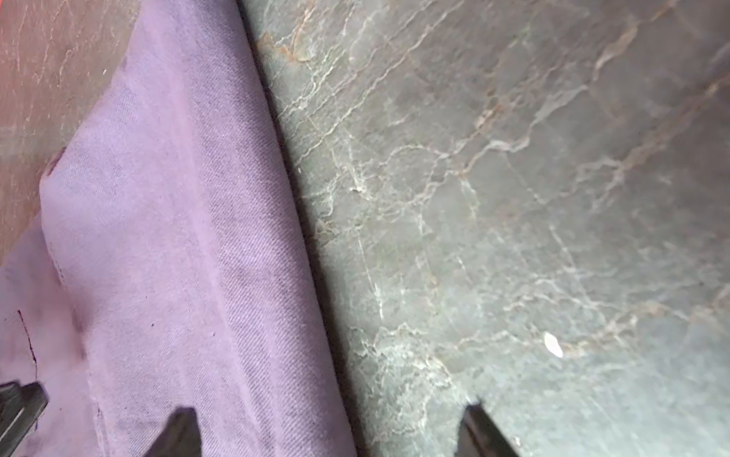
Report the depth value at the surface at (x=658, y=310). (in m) approx. 0.135 meters
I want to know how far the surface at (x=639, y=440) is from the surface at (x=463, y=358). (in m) approx. 0.051 meters
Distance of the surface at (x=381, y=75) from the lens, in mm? approx. 177 millimeters
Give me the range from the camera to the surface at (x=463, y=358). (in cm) approx. 17.5 centimeters
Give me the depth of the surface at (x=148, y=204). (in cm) approx. 28.5 centimeters
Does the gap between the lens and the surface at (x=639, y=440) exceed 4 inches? yes
